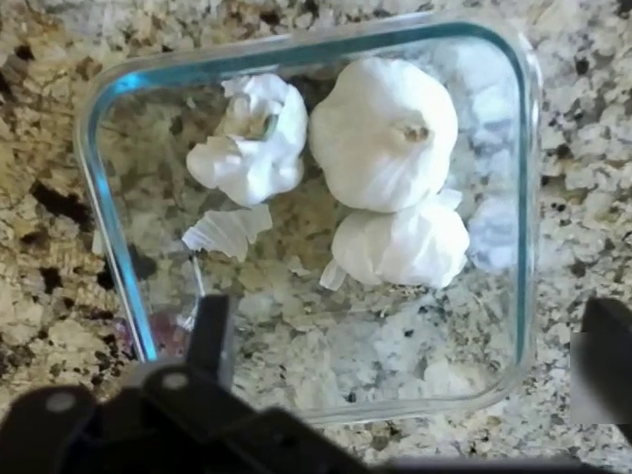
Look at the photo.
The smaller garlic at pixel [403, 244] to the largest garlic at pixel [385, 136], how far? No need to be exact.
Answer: about 5 centimetres
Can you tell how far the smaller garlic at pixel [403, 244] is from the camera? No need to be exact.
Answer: about 27 centimetres
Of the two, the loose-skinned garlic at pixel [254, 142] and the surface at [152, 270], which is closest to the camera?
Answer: the loose-skinned garlic at pixel [254, 142]
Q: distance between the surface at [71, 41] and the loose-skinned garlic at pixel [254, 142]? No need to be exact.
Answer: about 10 centimetres
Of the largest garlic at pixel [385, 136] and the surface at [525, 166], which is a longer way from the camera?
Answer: the surface at [525, 166]
